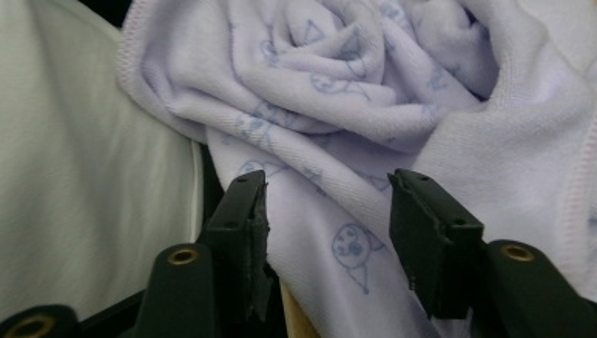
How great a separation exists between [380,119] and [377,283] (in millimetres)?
68

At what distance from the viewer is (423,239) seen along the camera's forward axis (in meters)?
0.079

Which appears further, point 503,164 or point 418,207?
point 503,164

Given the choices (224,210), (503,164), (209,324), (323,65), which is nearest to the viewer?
(209,324)

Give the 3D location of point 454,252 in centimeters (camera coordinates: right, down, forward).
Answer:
(3.3, 1.8, 7.0)

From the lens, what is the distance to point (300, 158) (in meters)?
0.150

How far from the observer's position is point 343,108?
147 mm

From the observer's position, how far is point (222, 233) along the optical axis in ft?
0.235

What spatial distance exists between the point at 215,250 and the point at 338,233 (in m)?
0.076

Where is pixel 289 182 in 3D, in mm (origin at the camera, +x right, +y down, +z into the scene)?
(-4, 7, 162)

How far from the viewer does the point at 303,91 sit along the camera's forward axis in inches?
6.01

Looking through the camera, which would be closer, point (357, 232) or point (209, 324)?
point (209, 324)

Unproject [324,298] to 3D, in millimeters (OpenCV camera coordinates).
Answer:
(9, 47, 120)

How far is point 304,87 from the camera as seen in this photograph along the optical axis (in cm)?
15.3

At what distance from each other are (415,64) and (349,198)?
0.080 metres

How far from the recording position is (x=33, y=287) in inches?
4.77

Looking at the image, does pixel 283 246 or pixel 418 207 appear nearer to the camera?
pixel 418 207

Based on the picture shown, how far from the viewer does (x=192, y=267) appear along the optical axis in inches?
2.52

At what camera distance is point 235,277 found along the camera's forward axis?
2.89 inches

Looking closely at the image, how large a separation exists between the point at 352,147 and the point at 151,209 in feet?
0.364

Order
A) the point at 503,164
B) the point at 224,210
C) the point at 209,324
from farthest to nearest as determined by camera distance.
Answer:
the point at 503,164 → the point at 224,210 → the point at 209,324

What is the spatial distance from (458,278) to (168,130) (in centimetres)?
17.8

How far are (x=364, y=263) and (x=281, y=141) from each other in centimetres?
6.6
